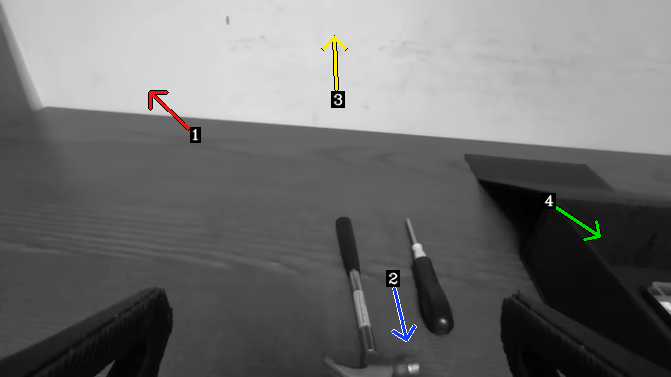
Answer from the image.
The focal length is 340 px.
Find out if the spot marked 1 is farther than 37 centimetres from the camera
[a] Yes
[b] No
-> a
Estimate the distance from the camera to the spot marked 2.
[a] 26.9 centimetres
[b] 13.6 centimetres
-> a
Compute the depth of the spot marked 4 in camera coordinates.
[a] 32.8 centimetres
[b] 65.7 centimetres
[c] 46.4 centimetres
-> a
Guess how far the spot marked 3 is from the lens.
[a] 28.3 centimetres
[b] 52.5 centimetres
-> b
